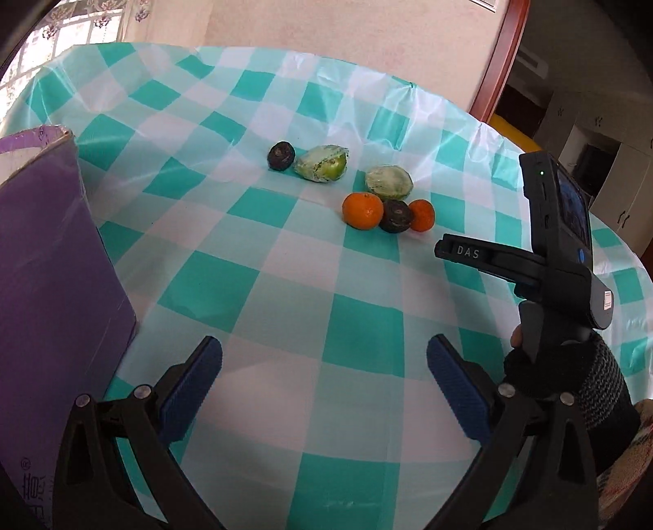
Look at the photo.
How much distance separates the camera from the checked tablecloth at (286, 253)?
20.4 cm
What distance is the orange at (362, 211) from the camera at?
23.6 cm
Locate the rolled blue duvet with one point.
I don't see a rolled blue duvet.
